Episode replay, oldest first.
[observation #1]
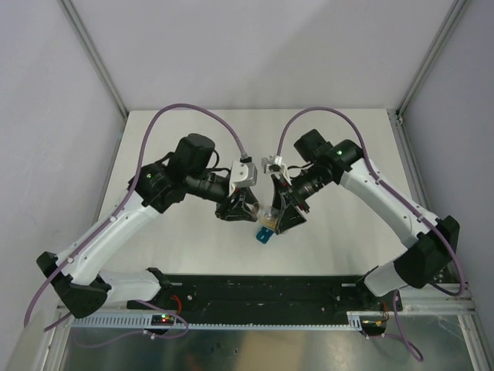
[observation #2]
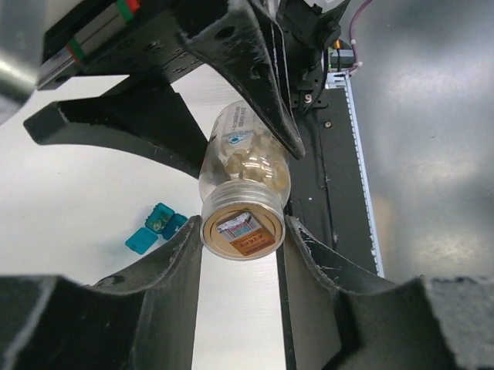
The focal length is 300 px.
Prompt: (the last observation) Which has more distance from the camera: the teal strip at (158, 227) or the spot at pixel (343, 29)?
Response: The spot at pixel (343, 29)

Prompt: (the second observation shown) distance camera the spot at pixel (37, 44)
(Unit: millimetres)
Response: 62 millimetres

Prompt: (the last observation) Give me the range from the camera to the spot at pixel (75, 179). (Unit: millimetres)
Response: 443 millimetres

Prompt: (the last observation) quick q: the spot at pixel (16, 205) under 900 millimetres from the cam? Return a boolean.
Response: True

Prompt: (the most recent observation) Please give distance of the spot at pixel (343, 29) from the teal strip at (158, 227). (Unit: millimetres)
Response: 477 millimetres

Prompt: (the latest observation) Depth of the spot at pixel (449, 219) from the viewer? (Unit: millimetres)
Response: 476 millimetres

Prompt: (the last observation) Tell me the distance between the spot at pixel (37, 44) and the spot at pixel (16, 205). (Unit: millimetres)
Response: 469 millimetres

